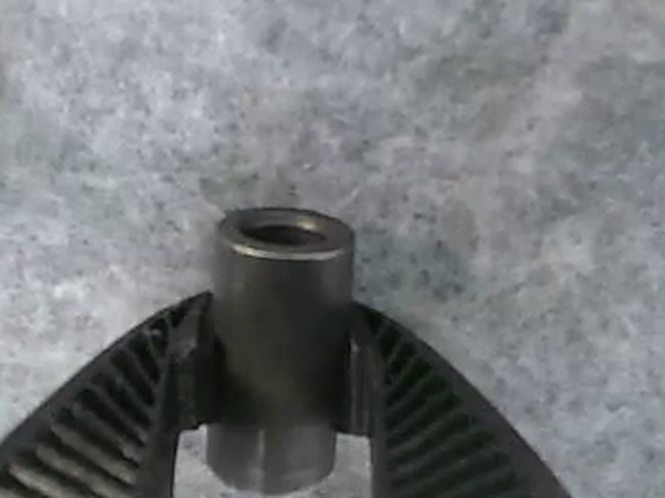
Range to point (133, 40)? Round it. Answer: Approximately 11 cm.
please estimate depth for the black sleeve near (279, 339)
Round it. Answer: The depth is 11 cm.
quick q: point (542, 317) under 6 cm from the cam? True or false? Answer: False
